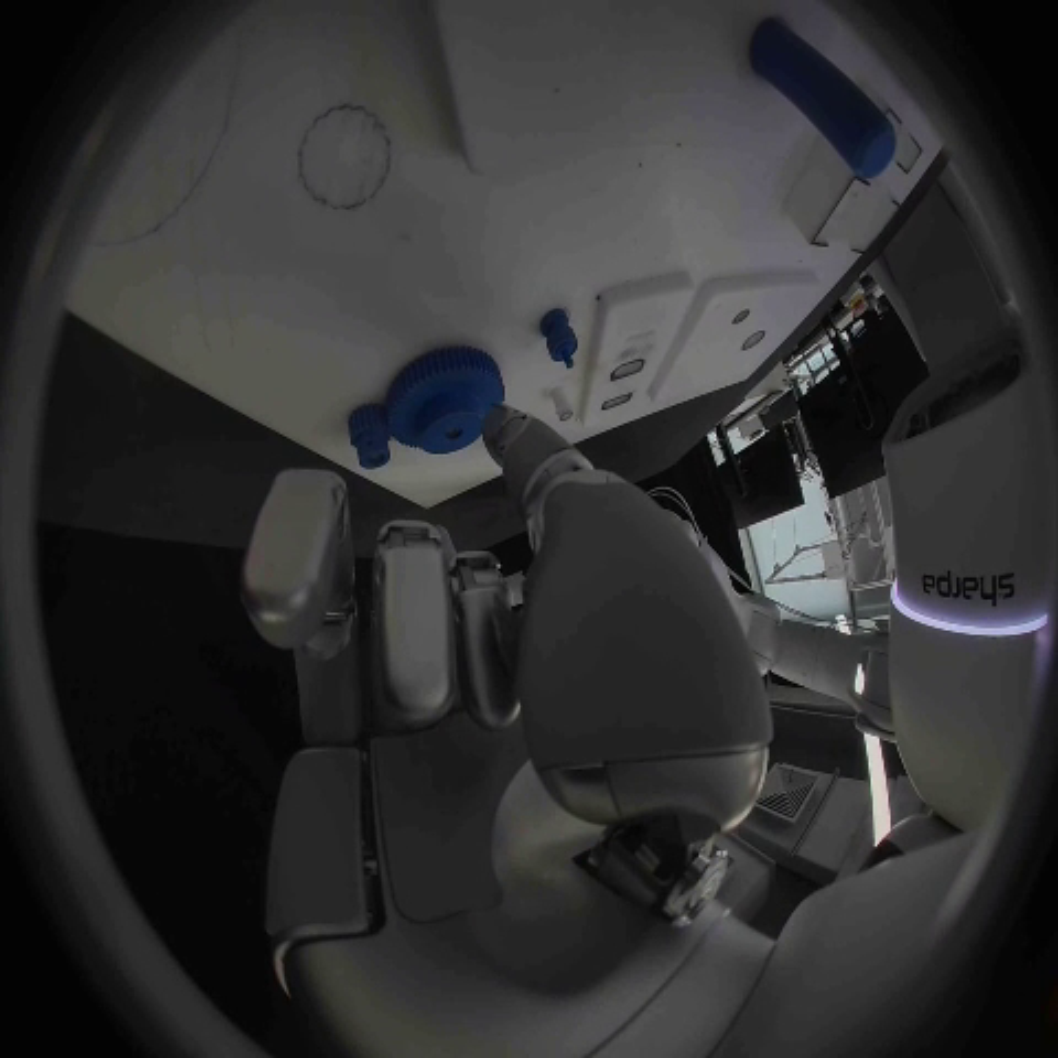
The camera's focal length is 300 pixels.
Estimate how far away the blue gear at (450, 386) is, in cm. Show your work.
Physical size ≈ 5.1 cm
Endpoints: (411, 446), (476, 349)
Size in pixels = sqrt((476 - 411)^2 + (446 - 349)^2) = 117 px
Distance from the camera = focal length * physical size / size in pixels = 300 * 5.1 / 117 = 13.1 cm
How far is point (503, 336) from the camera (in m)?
0.124
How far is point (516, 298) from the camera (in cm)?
10.6
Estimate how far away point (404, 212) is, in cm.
6.1
